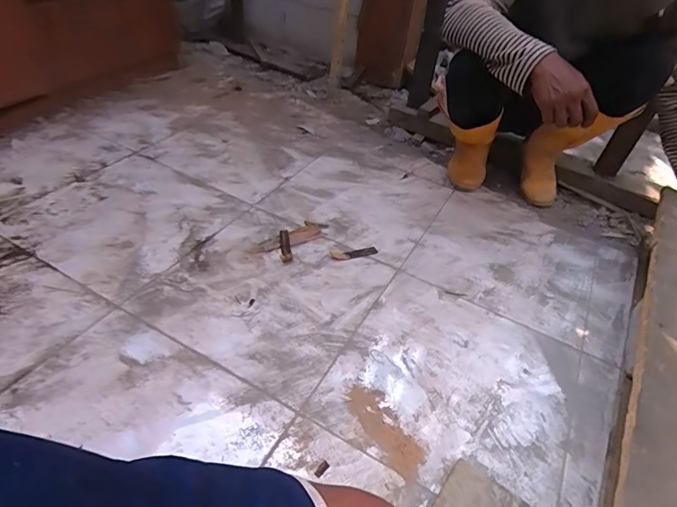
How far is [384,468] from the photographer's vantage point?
0.638m

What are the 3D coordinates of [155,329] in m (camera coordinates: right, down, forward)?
(-0.325, 0.136, 0.781)

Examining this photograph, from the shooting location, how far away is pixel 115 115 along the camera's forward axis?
1.404 m

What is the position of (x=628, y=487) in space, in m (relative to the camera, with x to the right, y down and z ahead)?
(0.338, 0.273, 0.486)

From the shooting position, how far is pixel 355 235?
1.019 meters

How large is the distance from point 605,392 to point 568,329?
0.141 meters

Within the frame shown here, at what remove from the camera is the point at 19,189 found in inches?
41.66

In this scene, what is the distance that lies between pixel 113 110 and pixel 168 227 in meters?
0.675

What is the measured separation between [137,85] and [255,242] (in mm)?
884

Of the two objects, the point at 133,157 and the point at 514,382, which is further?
the point at 133,157

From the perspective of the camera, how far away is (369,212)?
1097mm

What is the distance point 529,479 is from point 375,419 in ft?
0.809

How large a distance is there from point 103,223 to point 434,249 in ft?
2.499

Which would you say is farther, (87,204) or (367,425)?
(87,204)

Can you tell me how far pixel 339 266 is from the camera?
0.945 meters

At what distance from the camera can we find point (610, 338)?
0.852m

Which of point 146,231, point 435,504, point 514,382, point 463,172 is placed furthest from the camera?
point 463,172

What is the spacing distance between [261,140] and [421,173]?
0.497 metres

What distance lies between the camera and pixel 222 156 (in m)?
1.233

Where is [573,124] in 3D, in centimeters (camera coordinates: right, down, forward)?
(42.8, -23.6, 76.7)

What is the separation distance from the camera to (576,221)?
3.788 ft

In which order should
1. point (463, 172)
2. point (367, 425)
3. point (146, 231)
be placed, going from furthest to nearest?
point (463, 172) → point (146, 231) → point (367, 425)

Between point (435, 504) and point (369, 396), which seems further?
point (369, 396)
